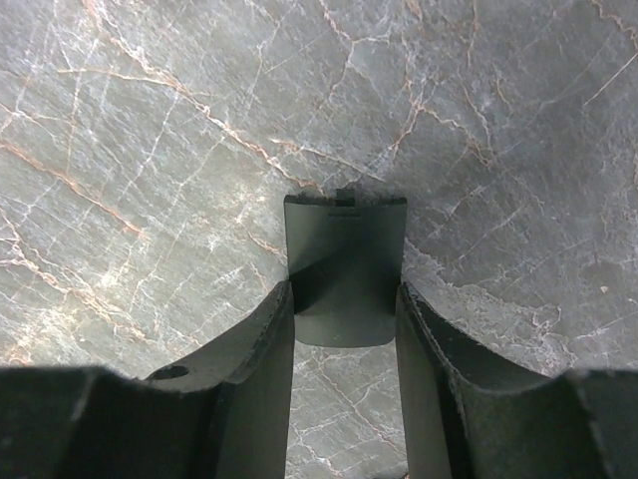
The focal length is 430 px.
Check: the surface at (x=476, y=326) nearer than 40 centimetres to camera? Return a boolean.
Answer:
True
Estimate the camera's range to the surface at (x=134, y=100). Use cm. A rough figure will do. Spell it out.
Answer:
Thirteen centimetres
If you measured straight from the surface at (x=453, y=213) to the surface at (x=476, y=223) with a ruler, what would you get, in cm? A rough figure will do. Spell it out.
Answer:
One centimetre
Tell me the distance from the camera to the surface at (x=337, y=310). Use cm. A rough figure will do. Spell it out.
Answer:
Fifteen centimetres
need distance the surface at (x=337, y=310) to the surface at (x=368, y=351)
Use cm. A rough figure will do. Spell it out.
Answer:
Three centimetres
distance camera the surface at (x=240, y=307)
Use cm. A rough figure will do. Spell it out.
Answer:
Sixteen centimetres
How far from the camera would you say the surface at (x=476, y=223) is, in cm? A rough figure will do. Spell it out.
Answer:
Fourteen centimetres
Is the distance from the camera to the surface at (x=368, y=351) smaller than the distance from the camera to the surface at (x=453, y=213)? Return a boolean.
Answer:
False
